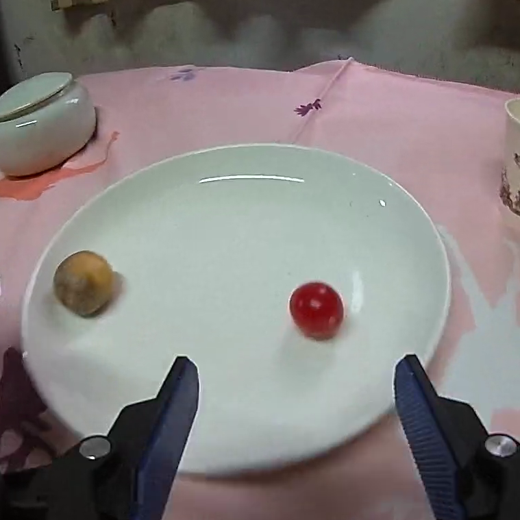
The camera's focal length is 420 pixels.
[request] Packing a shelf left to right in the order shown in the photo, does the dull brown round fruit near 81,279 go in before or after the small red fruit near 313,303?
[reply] Before
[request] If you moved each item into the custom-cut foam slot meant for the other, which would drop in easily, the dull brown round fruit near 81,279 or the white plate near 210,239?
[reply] The dull brown round fruit
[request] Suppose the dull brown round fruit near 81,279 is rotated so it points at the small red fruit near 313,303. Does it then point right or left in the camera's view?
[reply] Right
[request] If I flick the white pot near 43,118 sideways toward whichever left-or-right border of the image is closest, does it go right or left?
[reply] Left
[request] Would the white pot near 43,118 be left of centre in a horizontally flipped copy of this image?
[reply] No
